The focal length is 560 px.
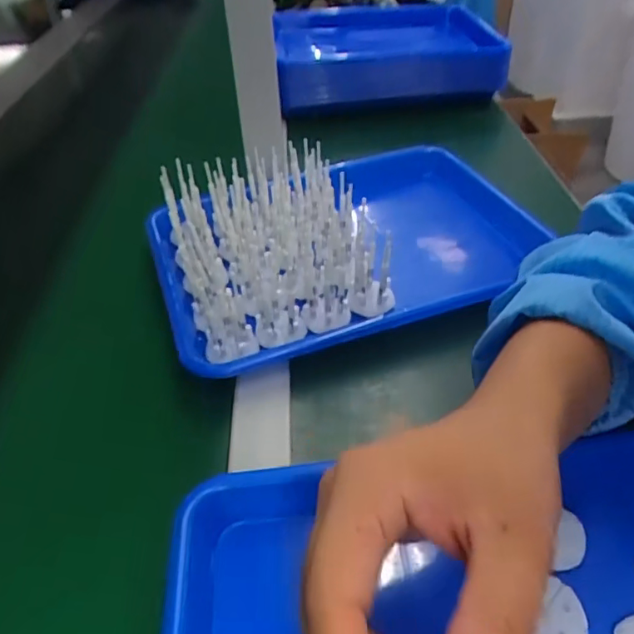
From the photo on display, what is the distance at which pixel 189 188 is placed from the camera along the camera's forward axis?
504mm

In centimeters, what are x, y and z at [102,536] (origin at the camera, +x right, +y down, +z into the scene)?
(-31.0, 31.7, 80.8)

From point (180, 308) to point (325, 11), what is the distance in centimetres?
67.5

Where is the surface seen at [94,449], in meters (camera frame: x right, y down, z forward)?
(-0.335, 0.200, 0.841)

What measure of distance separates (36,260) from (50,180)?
231 millimetres

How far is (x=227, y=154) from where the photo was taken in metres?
1.282

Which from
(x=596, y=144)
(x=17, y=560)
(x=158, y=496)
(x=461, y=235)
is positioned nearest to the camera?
(x=461, y=235)

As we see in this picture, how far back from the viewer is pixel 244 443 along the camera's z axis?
1.390 feet

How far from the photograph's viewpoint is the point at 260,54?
77.5 centimetres

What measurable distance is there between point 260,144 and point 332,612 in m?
1.080

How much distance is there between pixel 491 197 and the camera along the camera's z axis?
58.0 cm

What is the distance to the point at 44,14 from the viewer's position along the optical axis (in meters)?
1.846

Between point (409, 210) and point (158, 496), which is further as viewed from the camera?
point (158, 496)

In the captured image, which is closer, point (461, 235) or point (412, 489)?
point (412, 489)

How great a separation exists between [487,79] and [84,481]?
2.669 ft

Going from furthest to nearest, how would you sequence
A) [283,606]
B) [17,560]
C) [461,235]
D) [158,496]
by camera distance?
[158,496] → [17,560] → [461,235] → [283,606]

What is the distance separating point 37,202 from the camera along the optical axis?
1.458 metres

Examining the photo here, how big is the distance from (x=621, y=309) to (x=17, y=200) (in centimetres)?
150.9

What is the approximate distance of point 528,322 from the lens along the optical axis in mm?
305

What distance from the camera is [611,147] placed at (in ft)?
7.012

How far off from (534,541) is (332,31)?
34.26 inches

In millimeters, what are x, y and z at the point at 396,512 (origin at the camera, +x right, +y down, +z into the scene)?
(27, 67, 190)

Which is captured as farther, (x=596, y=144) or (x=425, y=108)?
(x=596, y=144)
